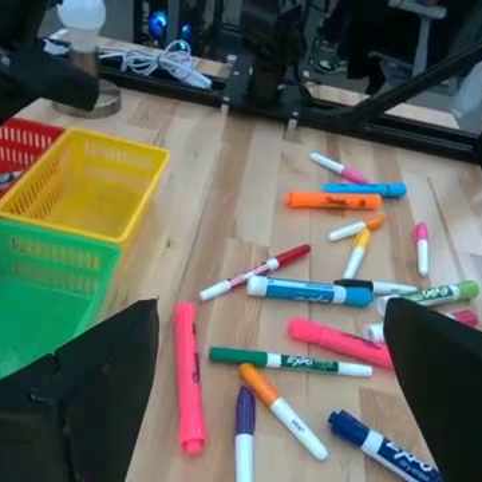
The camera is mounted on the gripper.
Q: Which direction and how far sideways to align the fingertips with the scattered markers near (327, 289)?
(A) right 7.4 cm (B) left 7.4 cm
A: A
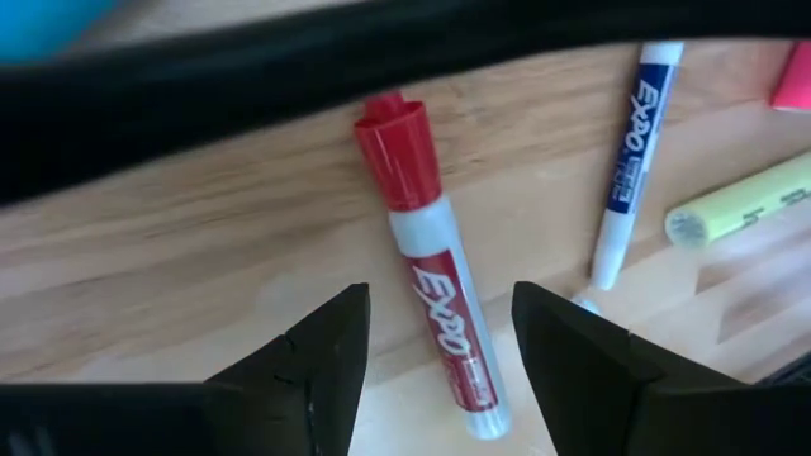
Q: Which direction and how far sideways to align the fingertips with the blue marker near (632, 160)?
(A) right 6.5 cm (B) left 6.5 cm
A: A
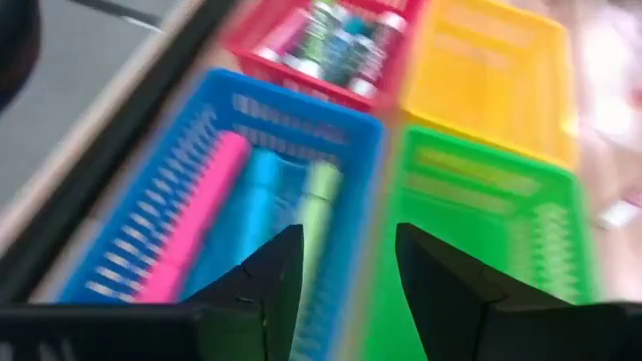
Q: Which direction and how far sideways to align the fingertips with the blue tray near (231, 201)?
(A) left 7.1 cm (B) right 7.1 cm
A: A
